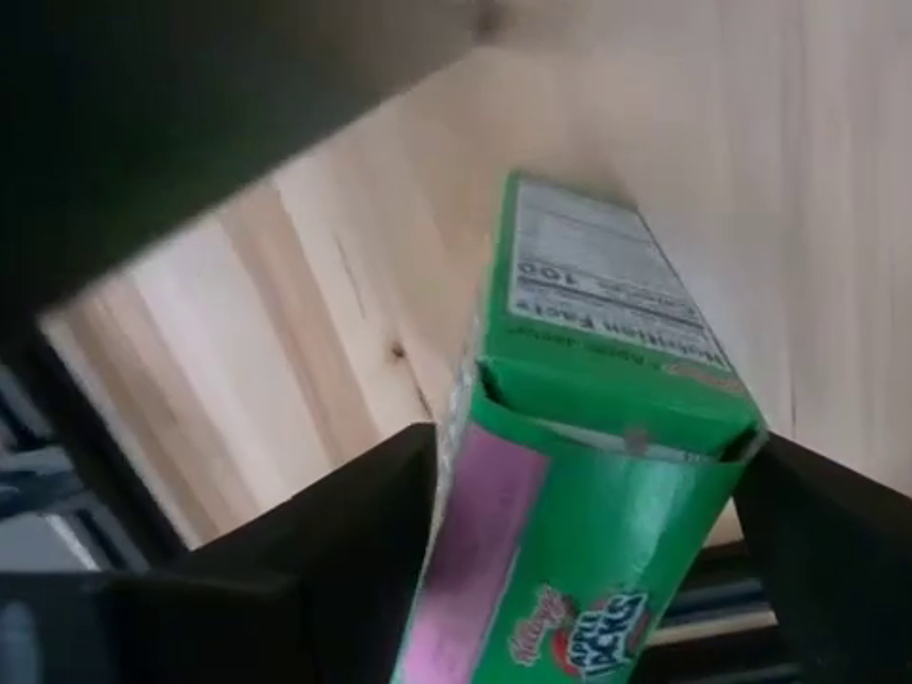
jaw tip to the small green cardboard cereal box at (605, 430) distance:
28 millimetres.
